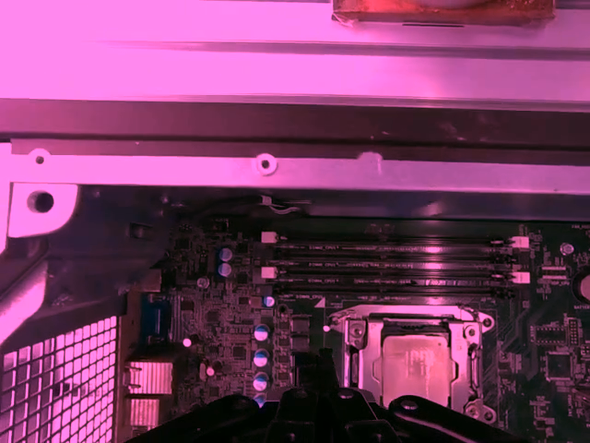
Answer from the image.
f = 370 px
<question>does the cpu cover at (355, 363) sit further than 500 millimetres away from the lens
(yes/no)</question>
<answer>no</answer>
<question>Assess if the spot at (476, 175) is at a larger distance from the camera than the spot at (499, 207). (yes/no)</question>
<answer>no</answer>
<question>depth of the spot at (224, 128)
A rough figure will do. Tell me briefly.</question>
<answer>It's about 80 millimetres away.</answer>
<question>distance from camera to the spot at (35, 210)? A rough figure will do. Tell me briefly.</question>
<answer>83 millimetres from the camera.</answer>
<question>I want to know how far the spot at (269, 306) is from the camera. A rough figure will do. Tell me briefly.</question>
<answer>Somewhere near 224 millimetres.</answer>
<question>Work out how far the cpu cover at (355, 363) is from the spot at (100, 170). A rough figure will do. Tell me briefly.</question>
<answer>Around 184 millimetres, point to point.</answer>
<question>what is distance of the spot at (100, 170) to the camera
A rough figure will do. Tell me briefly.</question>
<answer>It's roughly 80 millimetres from the lens.</answer>
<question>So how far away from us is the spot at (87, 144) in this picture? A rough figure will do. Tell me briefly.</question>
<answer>Its depth is about 80 millimetres.</answer>
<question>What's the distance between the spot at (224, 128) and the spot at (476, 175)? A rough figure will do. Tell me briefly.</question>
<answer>roughly 56 millimetres</answer>
